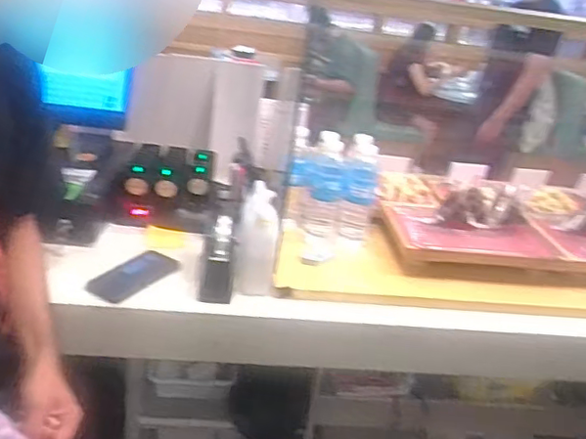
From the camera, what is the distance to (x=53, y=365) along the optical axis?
84.6 cm

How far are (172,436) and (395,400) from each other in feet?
2.33

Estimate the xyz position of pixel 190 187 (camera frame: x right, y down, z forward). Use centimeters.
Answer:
(-22.5, -7.1, 128.8)

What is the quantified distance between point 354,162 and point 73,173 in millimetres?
550

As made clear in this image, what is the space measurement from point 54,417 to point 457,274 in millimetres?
766

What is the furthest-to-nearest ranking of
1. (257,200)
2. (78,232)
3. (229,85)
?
(229,85)
(78,232)
(257,200)

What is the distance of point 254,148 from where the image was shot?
4.969 ft

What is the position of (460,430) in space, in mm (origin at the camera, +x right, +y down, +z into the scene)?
(376, 475, 1342)

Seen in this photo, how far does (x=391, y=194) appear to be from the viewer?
134.9 cm

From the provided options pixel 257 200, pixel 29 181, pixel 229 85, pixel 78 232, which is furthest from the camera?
pixel 229 85

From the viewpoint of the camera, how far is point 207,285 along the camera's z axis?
99.8 cm

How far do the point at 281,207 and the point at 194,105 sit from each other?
0.55m

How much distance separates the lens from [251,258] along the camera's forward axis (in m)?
1.02

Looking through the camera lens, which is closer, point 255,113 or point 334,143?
point 334,143

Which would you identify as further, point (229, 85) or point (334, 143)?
point (229, 85)

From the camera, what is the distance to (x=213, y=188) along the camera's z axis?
4.388 feet

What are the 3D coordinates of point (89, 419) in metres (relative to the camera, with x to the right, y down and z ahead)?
(-0.403, 0.397, 1.175)

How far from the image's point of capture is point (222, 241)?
1.04 m

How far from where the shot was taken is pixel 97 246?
108.9 centimetres

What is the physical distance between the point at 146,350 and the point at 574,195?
109.5 centimetres

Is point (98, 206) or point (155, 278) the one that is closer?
point (155, 278)

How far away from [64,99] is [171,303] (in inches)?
18.41

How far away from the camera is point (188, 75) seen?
1.45m
